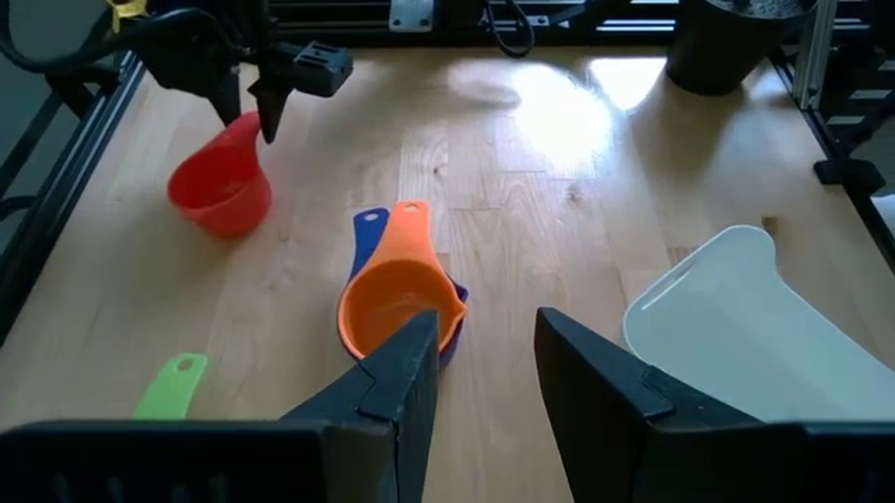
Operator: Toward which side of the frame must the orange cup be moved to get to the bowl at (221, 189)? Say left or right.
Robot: Left.
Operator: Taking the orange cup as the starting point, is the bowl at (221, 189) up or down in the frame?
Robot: Up.
